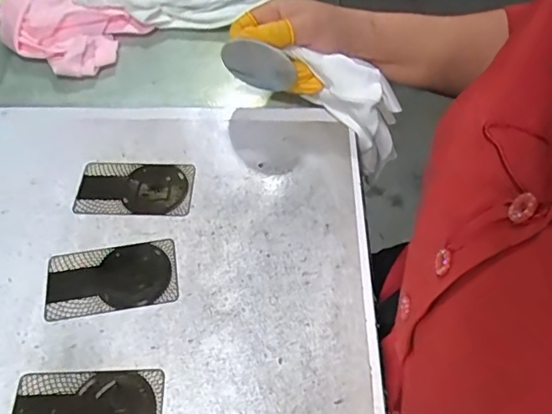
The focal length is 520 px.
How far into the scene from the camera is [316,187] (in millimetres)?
388

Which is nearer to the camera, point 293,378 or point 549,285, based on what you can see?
point 549,285

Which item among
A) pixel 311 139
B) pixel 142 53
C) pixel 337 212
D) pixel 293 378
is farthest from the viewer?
pixel 142 53

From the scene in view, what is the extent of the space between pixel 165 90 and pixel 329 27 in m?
0.154

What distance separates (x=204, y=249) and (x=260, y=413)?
0.381 feet

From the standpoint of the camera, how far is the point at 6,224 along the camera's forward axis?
0.373 metres

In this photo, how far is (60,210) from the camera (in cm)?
37.9

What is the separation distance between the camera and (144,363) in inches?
12.23

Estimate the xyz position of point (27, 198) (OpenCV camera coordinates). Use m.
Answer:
(-0.189, -0.007, 0.388)

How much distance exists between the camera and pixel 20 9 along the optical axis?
1.614 feet

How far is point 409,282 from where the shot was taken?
0.262 metres

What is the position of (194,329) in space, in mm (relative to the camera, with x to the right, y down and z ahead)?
(-51, 77, 323)

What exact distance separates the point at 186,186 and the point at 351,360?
0.175 metres

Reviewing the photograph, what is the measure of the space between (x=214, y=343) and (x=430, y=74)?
28.9 centimetres

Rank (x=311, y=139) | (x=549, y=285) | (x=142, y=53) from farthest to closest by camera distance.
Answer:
(x=142, y=53) → (x=311, y=139) → (x=549, y=285)

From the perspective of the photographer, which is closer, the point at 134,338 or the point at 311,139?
the point at 134,338

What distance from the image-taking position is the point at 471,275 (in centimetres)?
21.0

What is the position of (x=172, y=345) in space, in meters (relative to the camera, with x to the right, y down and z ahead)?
(-0.064, 0.085, 0.316)

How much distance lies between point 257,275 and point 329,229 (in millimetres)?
61

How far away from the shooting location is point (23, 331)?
1.058 feet

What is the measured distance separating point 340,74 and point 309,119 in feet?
0.157

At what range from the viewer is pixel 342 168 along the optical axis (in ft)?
1.309
